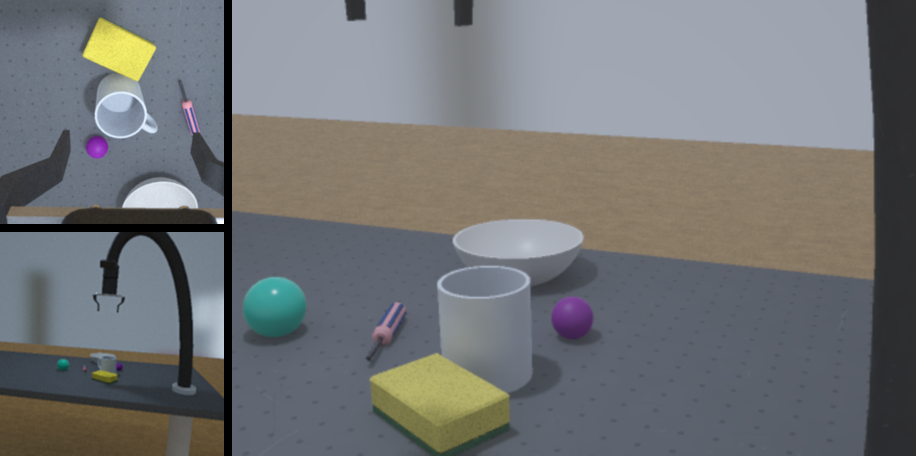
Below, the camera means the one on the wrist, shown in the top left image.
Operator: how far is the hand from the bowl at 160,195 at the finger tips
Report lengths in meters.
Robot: About 0.439 meters.
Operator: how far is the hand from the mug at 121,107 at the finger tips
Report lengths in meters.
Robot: About 0.315 meters.
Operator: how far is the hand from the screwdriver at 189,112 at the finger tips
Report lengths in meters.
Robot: About 0.328 meters.
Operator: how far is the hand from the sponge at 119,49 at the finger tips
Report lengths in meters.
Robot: About 0.266 meters.
